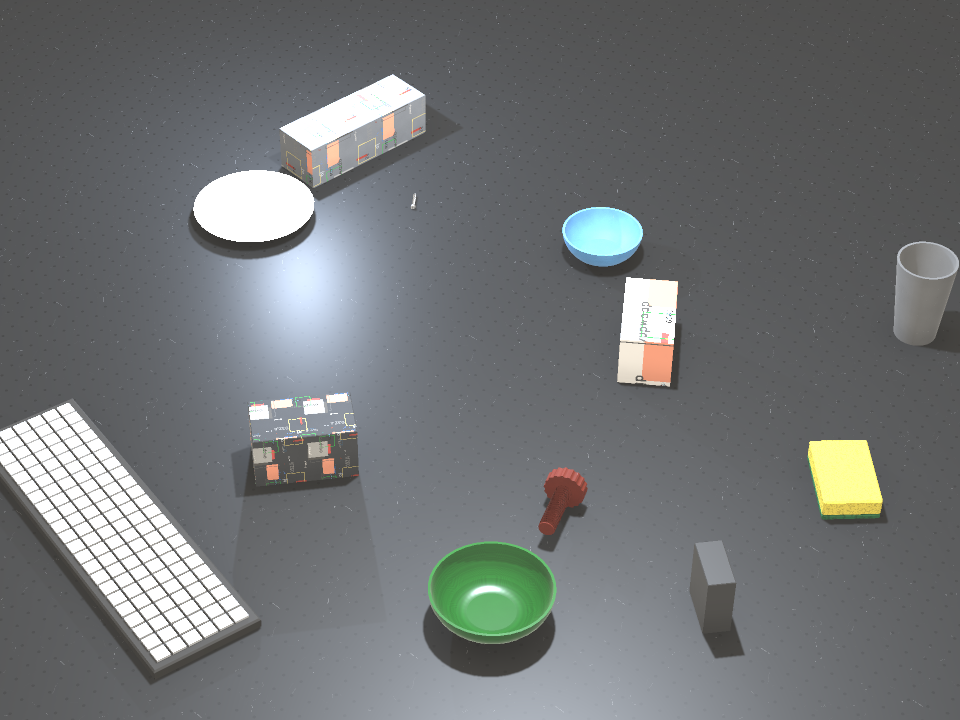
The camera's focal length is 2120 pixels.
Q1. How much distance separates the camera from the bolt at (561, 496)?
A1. ~2.38 meters

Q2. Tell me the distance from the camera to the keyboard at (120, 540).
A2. ~2.34 meters

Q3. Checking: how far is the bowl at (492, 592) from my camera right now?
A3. ~2.31 meters

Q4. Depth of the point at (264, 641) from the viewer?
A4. ~2.26 meters

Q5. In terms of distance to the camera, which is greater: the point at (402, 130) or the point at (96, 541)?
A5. the point at (402, 130)

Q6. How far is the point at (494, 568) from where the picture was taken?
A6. ~2.32 meters

